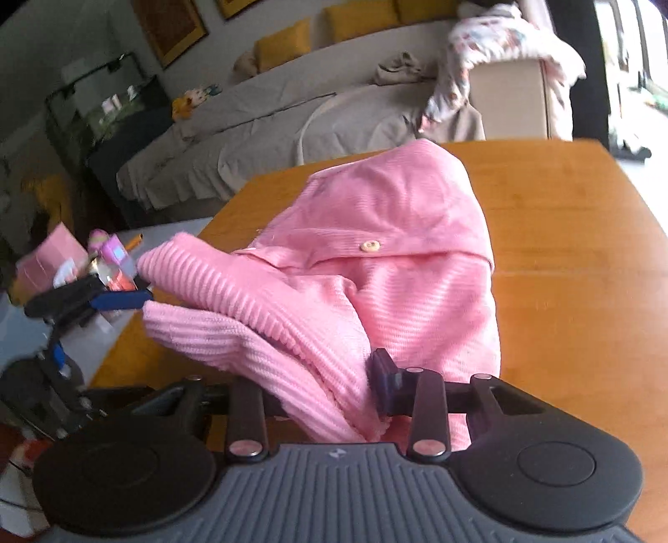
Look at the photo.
Q: How do the surface at x=548, y=85 and the surface at x=407, y=135 compare, which is closer to the camera?
A: The closer one is the surface at x=548, y=85.
Q: whether the surface at x=362, y=412 is farther from the viewer than the surface at x=353, y=267
True or false?
A: false
Q: What distance is the surface at x=120, y=216 from the camera at? Report lengths in cm. Roughly is fine.
A: Around 197 centimetres.
Q: Tell me the distance between the camera and the surface at x=583, y=163. Report lengths in cm. Roughly is fine.
A: Looks like 27 centimetres.
Q: 300 centimetres — is the surface at x=273, y=35 closer than that to the camera? True or false?
A: true
Q: The surface at x=407, y=135 to the surface at x=120, y=216, how far? Report lengths in cm. Roughly is fine.
A: 223 centimetres
